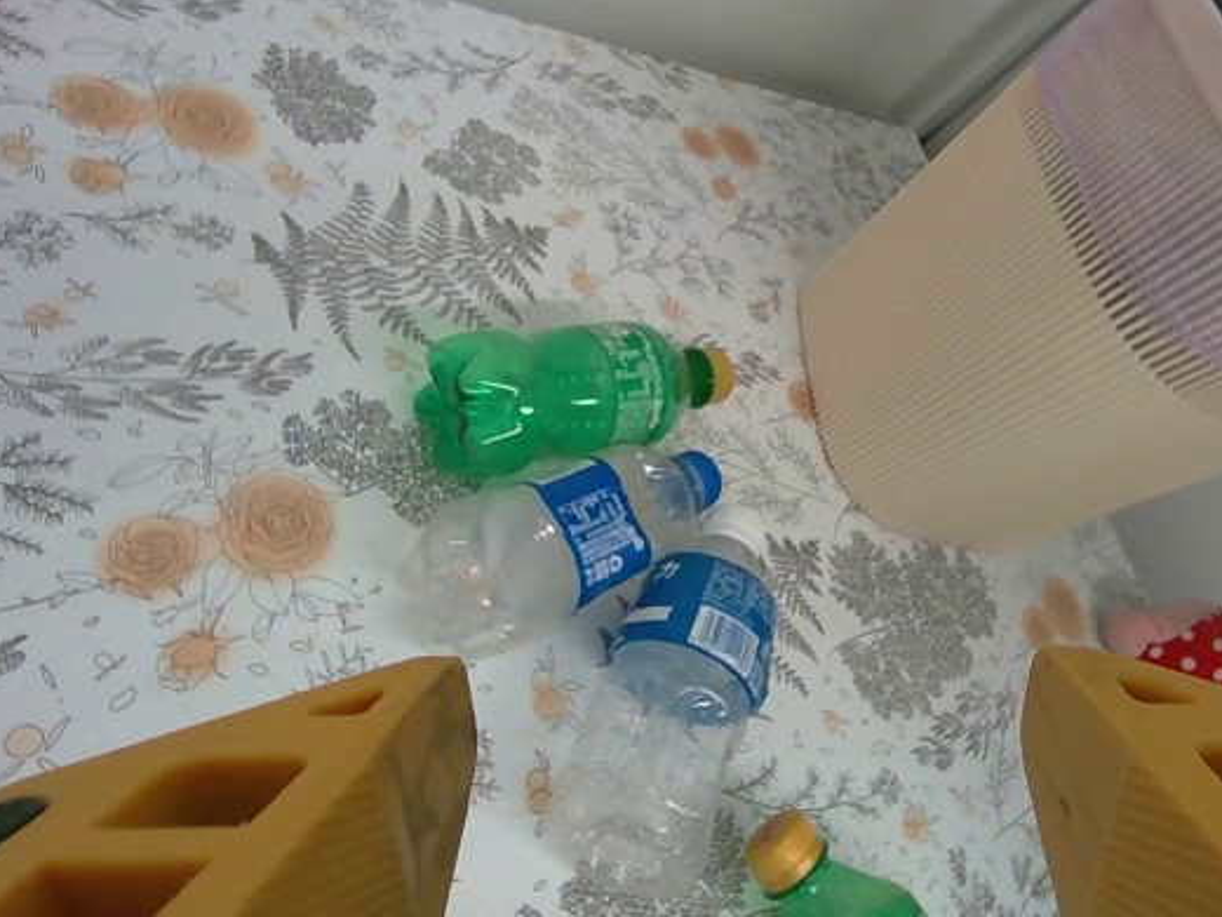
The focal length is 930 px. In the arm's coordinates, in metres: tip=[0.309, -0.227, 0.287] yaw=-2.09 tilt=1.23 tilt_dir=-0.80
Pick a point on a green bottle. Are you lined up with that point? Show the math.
Green bottle: at (553, 396)
Spot straight below the gripper: below the picture
Error right in the picture ≈ 0.066 m
Error up in the picture ≈ 0.201 m
Picture right, in the arm's axes = (cos(yaw), sin(yaw)) = (cos(-2.09), sin(-2.09)) = (-0.496, -0.868)
Picture up, in the arm's axes = (-sin(yaw), cos(yaw)) = (0.868, -0.496)
Move = error right · picture right + error up · picture up = 0.066 · (-0.496, -0.868) + 0.201 · (0.868, -0.496) = (0.142, -0.157) m
Target = tip + move = (0.309, -0.227) + (0.142, -0.157) = (0.451, -0.384) m
Length of the move = √(0.142² + (-0.157)²) = 0.212 m
Lined up (within 0.02 m)? 0.212 ≥ 0.02, so no
